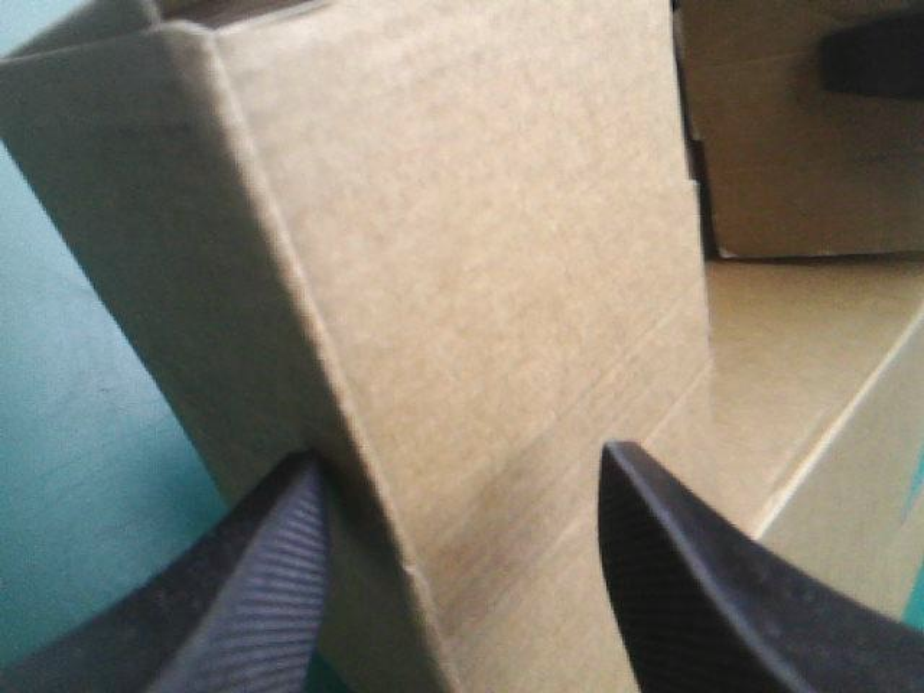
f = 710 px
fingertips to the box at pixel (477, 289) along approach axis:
13 mm
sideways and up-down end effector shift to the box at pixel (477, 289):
right by 2 mm, up by 33 mm
